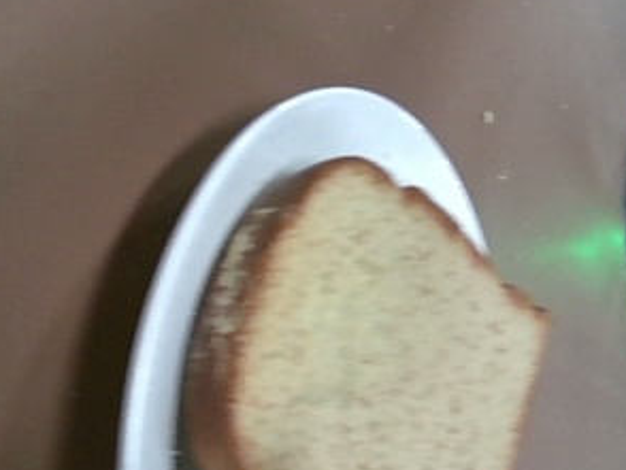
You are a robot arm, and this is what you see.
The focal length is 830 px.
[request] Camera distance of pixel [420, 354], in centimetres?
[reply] Around 25.2 centimeters.
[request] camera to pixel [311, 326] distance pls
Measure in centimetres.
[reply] Its depth is about 22.2 centimeters.
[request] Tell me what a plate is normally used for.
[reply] It is normally used for holding or serving food.
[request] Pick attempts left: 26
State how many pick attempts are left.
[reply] 26 pick attempts
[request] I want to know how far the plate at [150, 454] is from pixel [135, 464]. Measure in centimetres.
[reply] I get 0.9 centimeters.
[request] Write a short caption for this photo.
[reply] A thick piece of golden-brown bread or cake rests on a white plate on a brown surface.
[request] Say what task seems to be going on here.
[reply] The robot or gripper seems to be handling food, perhaps picking up the baked slice or placing it on the dish.
